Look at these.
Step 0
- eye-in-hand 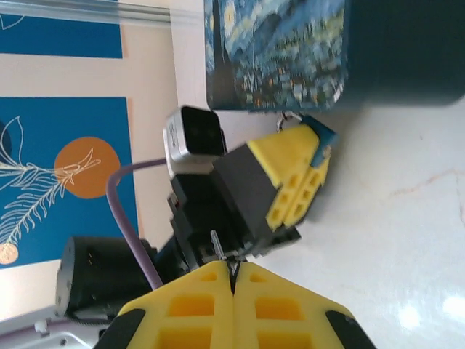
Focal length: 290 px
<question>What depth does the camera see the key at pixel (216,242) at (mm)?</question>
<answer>~183 mm</answer>
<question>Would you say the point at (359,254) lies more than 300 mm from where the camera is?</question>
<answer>no</answer>
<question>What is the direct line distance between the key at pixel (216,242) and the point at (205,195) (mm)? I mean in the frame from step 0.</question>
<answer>~33 mm</answer>
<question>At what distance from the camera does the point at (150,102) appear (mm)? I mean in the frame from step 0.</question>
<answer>~817 mm</answer>
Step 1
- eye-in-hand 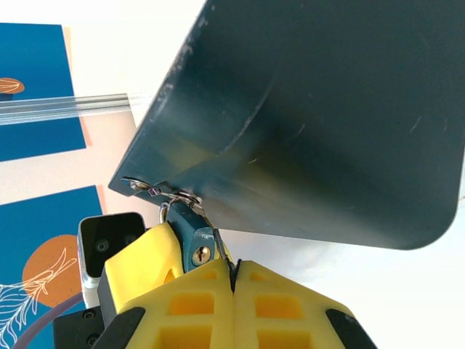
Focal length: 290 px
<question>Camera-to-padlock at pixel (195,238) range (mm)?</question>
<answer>~108 mm</answer>
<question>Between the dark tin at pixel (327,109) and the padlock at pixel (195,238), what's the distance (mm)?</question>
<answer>~68 mm</answer>
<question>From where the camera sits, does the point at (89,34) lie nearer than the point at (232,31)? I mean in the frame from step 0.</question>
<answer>no</answer>
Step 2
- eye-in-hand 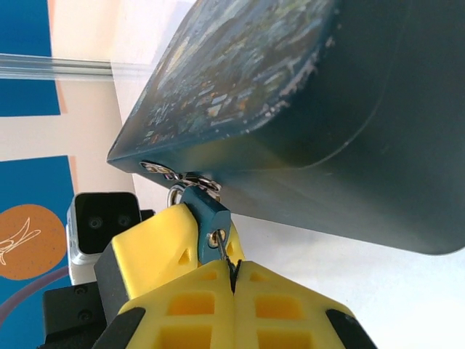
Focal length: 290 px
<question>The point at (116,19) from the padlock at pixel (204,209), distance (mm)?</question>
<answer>~686 mm</answer>
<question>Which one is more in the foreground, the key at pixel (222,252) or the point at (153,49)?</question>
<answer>the key at pixel (222,252)</answer>
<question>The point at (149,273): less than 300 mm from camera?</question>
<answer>yes</answer>
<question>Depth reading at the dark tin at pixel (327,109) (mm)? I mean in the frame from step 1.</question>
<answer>~65 mm</answer>
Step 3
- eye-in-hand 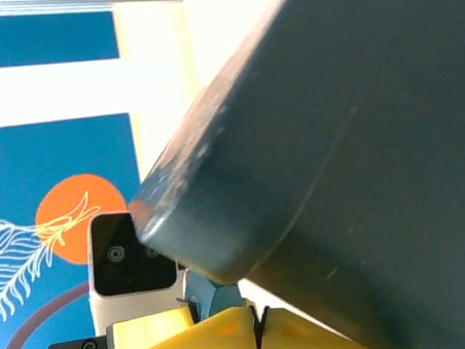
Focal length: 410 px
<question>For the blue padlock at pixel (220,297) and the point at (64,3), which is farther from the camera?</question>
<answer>the point at (64,3)</answer>
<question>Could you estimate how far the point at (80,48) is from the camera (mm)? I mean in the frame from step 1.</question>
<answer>~630 mm</answer>
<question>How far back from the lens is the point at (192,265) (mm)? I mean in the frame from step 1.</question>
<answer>~109 mm</answer>
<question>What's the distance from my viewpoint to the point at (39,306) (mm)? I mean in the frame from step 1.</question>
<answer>~624 mm</answer>
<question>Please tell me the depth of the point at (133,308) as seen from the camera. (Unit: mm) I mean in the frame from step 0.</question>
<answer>~64 mm</answer>
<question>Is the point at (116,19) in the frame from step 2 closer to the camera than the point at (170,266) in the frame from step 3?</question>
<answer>no</answer>
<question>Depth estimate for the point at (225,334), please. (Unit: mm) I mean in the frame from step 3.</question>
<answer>~77 mm</answer>
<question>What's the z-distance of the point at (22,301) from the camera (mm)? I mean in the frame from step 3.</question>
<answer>~711 mm</answer>
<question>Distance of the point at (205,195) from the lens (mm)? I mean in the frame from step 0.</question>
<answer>~196 mm</answer>
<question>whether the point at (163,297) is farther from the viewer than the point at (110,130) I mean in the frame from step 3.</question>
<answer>no</answer>
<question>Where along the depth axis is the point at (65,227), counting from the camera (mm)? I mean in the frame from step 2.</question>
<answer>~673 mm</answer>
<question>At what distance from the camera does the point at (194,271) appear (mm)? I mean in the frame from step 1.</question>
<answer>~82 mm</answer>
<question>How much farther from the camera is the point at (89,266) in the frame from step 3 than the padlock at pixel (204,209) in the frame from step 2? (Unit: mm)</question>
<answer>88 mm</answer>
